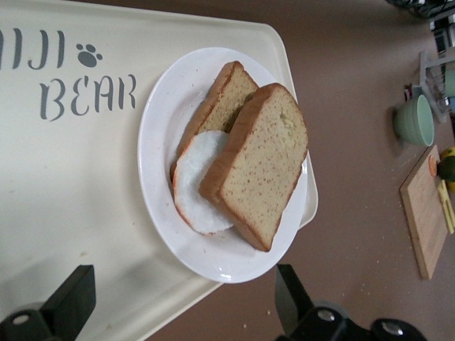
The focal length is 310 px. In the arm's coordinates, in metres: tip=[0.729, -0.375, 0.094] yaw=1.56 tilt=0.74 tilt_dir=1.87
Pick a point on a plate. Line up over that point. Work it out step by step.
Plate: pixel (162, 132)
Spot straight below the gripper: (111, 248)
Gap right in the picture ≈ 0.038 m
Gap up in the picture ≈ 0.093 m
Picture right, in the arm's axes = (cos(yaw), sin(yaw)) = (cos(1.56), sin(1.56)) = (0.011, 1.000)
Picture up, in the arm's axes = (-sin(yaw), cos(yaw)) = (-1.000, 0.011)
Move = gap right · picture right + gap up · picture up = 0.038 · (0.011, 1.000) + 0.093 · (-1.000, 0.011) = (-0.093, 0.039) m
Goal = tip + move = (0.729, -0.375) + (-0.093, 0.039) = (0.636, -0.336) m
Distance to move = √((-0.093)² + 0.039²) = 0.101 m
Already lined up (within 0.02 m)? 0.101 ≥ 0.02, so no
